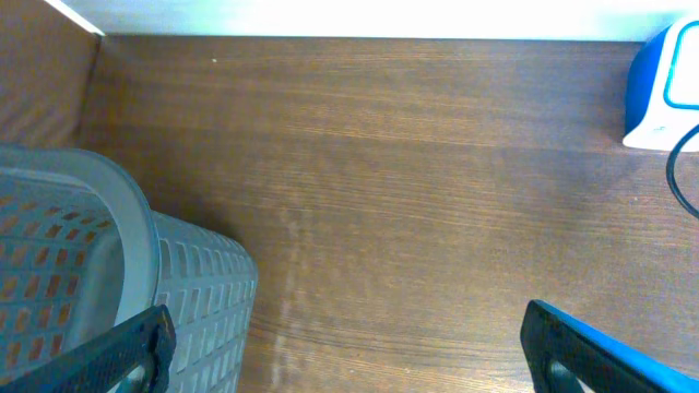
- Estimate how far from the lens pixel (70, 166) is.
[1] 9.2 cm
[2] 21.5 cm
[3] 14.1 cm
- 2
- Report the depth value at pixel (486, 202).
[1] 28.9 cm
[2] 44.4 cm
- 2
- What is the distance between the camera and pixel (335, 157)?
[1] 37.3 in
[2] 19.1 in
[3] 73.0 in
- 2
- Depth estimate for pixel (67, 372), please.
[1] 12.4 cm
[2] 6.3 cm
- 2
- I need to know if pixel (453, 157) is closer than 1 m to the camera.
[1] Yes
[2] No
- 1
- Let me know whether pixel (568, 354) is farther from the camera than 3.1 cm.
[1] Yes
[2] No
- 1
